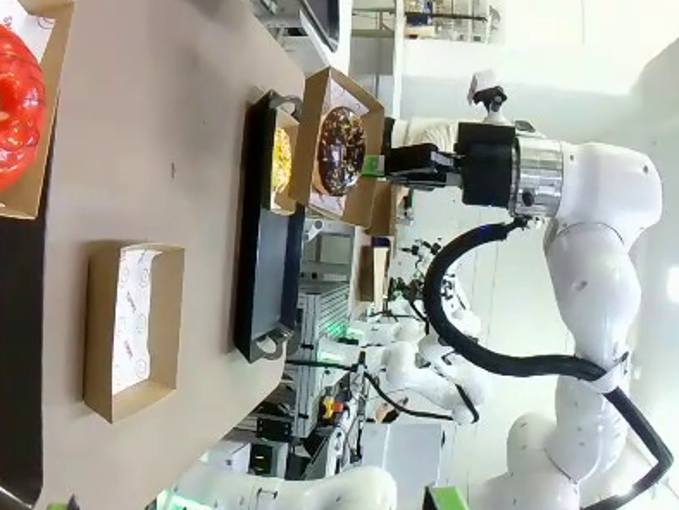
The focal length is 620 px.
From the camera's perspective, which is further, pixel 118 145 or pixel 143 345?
pixel 143 345

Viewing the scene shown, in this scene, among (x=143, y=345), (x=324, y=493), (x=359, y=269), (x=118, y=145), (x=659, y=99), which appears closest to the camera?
(x=118, y=145)

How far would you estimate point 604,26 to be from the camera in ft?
14.125

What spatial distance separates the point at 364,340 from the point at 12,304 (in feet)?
8.651

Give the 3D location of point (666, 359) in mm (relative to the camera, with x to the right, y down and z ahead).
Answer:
(2099, 618, 3591)

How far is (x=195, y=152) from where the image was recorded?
691mm

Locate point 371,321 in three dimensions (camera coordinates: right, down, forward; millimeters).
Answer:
(155, 314, 2972)

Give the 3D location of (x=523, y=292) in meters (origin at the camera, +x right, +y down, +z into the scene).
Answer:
(1.321, 0.249, 4.361)

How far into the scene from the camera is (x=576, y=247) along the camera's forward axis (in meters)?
0.644

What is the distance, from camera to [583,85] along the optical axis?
4.574 metres

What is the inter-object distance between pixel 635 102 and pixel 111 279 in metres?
4.833

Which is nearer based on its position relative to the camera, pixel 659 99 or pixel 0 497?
pixel 0 497

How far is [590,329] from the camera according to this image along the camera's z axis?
0.630 meters

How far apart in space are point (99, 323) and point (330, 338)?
236.2 cm

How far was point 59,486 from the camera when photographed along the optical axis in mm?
438

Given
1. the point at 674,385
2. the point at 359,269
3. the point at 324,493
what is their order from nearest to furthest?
the point at 324,493, the point at 359,269, the point at 674,385

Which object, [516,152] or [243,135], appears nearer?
[516,152]

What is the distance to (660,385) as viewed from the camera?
3.598 m

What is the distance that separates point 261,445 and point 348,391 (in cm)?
48.0

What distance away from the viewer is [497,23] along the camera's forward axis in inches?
181.68

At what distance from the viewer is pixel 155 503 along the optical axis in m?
0.957

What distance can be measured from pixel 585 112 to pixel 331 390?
3245 mm

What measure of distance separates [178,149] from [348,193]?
0.614ft
